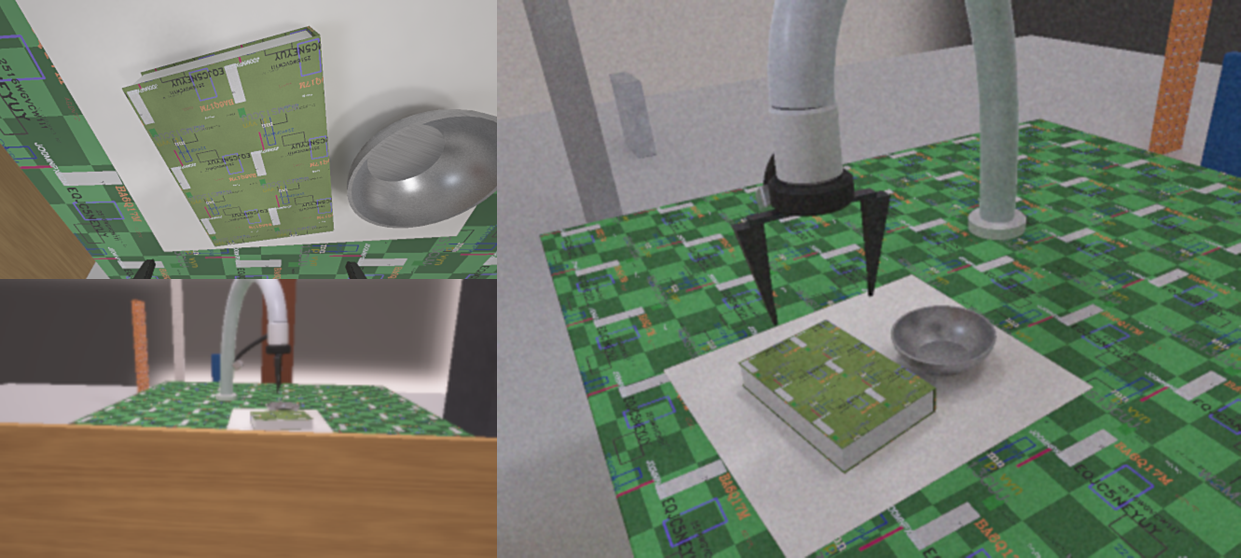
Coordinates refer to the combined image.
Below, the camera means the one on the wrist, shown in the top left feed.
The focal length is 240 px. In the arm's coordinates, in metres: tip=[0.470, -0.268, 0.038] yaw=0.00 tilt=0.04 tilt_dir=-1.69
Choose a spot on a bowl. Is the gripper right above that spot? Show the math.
Bowl: pixel (428, 168)
Spot straight below the gripper: (250, 167)
Error right in the image ≈ 0.161 m
Error up in the image ≈ -0.023 m
Image right, in the arm's axes = (cos(yaw), sin(yaw)) = (cos(0.00), sin(0.00)) = (1.000, 0.000)
Image up, in the arm's axes = (-sin(yaw), cos(yaw)) = (0.000, 1.000)
Move = error right · image right + error up · image up = 0.161 · (1.000, 0.000) + (-0.023) · (0.000, 1.000) = (0.161, -0.023) m
New position = tip + move = (0.470, -0.268) + (0.161, -0.023) = (0.631, -0.291) m
Distance to move = √(0.161² + (-0.023)²) = 0.163 m
Lined up (within 0.02 m)? 0.163 ≥ 0.02, so no
